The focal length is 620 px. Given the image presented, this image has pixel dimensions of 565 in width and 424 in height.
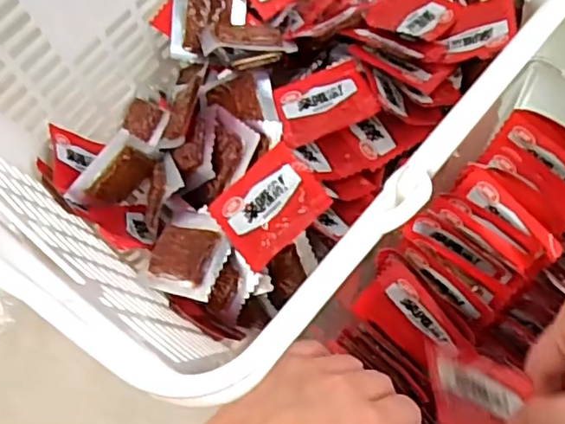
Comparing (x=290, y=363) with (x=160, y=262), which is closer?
(x=290, y=363)

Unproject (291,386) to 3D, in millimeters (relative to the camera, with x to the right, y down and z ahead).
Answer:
(4, 81, 286)

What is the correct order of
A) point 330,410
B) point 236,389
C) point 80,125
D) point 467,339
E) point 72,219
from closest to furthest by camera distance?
point 236,389 < point 330,410 < point 467,339 < point 72,219 < point 80,125

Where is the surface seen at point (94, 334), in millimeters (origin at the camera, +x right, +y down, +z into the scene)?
(-77, 50, 252)

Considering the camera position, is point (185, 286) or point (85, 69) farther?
point (85, 69)

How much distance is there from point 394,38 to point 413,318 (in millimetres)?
220

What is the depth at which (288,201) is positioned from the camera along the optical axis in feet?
1.32

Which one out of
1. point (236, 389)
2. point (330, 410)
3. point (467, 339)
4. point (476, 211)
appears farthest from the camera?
point (476, 211)

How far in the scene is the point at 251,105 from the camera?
0.46 meters

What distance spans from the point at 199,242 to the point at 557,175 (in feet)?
0.78

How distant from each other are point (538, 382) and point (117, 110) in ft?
1.27

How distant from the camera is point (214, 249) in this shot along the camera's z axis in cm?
40.6

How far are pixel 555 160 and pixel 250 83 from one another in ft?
0.72

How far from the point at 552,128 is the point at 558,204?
0.05 m

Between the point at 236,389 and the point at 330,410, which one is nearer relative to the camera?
the point at 236,389

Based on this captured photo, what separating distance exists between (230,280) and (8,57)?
214mm

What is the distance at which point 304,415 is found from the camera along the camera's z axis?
277 millimetres

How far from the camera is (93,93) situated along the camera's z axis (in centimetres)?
49.9

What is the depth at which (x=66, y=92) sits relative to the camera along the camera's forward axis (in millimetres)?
475

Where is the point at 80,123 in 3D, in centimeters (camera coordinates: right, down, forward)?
(-16.6, -7.3, 50.4)

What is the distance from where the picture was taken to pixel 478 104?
0.29 meters

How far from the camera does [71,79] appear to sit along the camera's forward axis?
0.47 m

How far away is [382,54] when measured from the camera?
470mm
